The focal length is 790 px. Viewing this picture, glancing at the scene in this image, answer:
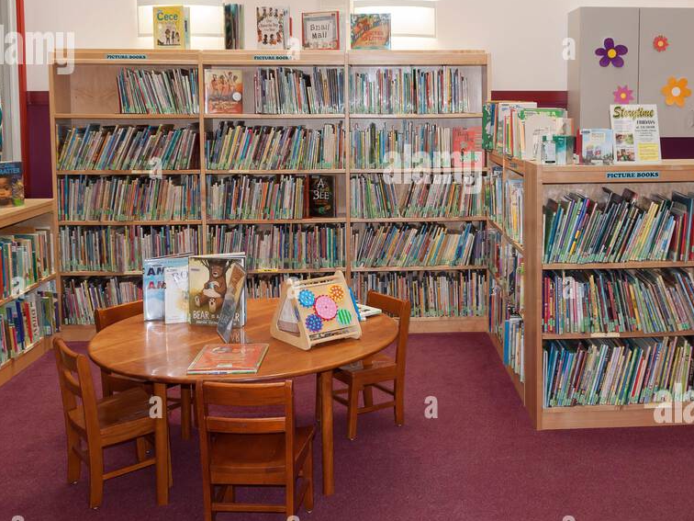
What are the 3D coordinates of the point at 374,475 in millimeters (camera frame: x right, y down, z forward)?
(144, 1034, 3885)

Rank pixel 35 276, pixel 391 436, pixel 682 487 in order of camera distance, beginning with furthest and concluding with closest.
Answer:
pixel 35 276 → pixel 391 436 → pixel 682 487

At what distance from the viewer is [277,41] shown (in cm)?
620

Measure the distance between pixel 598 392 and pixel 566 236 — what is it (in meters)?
0.89

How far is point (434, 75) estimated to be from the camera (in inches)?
237

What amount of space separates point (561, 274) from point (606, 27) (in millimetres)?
2609

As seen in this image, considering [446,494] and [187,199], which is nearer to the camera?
[446,494]

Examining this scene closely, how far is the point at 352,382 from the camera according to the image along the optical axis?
426 centimetres

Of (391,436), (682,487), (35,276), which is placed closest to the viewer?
(682,487)

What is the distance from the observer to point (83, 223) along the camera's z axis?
618cm

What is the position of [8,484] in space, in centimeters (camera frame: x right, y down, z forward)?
(-158, 105, 398)

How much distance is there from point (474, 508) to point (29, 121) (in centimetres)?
476

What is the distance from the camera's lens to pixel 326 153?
19.9 feet

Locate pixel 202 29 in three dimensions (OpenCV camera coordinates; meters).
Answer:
(-1.12, -1.81, 6.23)

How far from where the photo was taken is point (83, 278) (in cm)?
638

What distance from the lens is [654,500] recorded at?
3.48m

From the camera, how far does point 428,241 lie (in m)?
6.14

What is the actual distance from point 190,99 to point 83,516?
336 cm

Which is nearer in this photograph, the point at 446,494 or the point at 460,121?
the point at 446,494

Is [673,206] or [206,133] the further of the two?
[206,133]

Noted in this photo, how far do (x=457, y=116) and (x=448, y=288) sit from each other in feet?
4.47

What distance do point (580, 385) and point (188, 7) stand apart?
4.01m

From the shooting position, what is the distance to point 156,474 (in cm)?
388
